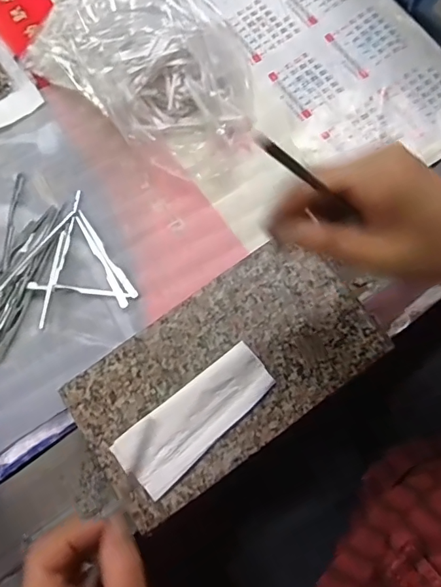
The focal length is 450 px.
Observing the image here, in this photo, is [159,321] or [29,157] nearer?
[159,321]

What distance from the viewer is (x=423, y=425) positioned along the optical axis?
1.576 ft

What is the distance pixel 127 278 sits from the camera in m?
0.418

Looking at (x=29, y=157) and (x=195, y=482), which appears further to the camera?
(x=29, y=157)

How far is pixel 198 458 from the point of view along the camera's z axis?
0.355 meters

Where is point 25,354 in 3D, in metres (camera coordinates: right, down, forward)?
(-0.179, 0.056, 0.416)

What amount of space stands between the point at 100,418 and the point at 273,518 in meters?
0.261

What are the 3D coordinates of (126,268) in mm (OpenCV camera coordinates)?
(-88, -23, 423)

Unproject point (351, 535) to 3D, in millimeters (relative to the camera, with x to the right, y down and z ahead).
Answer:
(119, 220, 413)

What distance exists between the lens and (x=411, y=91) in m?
0.442

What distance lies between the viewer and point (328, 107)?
448mm

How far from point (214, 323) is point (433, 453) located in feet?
0.839

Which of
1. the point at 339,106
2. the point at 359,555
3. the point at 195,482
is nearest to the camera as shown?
the point at 195,482

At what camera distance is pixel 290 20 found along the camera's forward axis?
1.553 feet

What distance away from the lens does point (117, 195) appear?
0.445m

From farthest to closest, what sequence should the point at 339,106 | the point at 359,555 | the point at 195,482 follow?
the point at 339,106 > the point at 359,555 > the point at 195,482

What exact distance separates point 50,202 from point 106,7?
0.179 meters

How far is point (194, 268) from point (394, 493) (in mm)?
267

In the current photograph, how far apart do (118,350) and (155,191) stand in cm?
16.3

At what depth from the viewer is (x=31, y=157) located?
0.457 metres

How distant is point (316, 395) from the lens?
358 millimetres

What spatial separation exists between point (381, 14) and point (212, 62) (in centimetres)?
18.9
